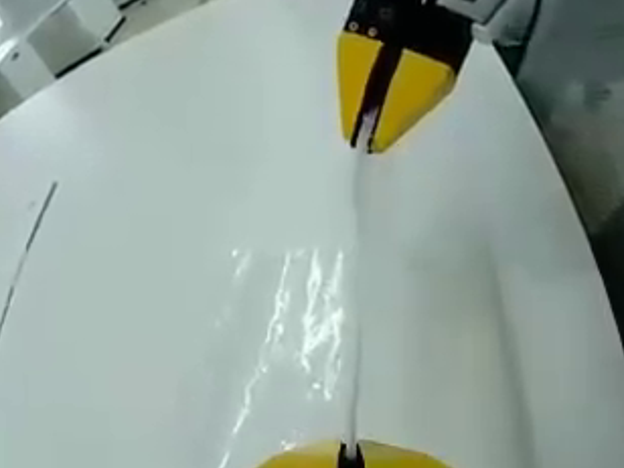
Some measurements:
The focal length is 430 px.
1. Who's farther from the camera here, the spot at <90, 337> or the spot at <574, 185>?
The spot at <90, 337>.
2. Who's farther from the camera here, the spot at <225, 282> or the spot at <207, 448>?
The spot at <225, 282>.
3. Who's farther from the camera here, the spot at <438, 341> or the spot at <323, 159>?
The spot at <323, 159>.
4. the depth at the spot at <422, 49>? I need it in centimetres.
Roughly 16.5 cm.
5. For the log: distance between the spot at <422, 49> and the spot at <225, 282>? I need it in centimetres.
Roughly 22.2 cm.
